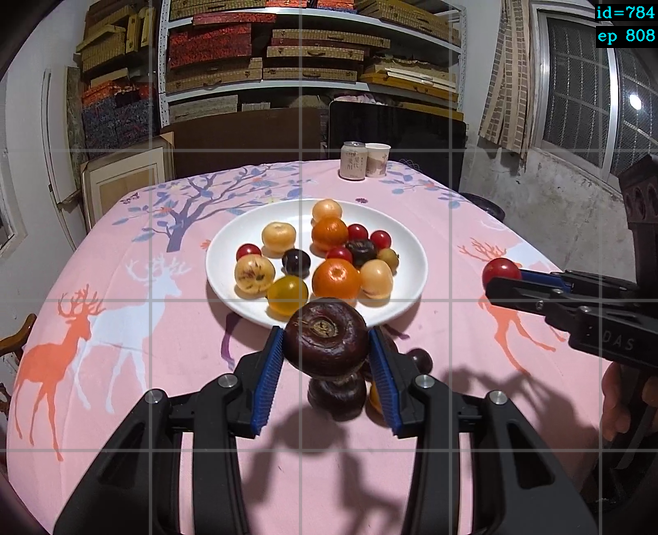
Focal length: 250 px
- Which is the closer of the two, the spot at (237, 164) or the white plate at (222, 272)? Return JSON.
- {"answer": "white plate at (222, 272)"}
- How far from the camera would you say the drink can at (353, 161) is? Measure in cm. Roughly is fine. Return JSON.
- {"answer_cm": 56}
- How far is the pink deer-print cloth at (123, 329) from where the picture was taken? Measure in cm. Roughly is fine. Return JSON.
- {"answer_cm": 21}
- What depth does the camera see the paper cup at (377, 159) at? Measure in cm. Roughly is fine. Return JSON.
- {"answer_cm": 59}
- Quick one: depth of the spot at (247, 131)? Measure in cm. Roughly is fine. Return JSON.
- {"answer_cm": 118}
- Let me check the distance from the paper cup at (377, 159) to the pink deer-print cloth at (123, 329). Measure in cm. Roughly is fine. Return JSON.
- {"answer_cm": 63}
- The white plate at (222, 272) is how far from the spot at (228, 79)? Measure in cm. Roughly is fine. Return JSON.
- {"answer_cm": 130}
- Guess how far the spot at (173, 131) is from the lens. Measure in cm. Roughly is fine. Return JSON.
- {"answer_cm": 104}
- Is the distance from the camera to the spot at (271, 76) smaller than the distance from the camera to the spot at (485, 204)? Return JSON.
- {"answer": true}
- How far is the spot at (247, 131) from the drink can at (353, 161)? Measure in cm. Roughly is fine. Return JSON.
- {"answer_cm": 93}
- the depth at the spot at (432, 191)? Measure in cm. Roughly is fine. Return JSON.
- {"answer_cm": 56}
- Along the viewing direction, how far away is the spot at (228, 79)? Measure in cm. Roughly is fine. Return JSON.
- {"answer_cm": 98}
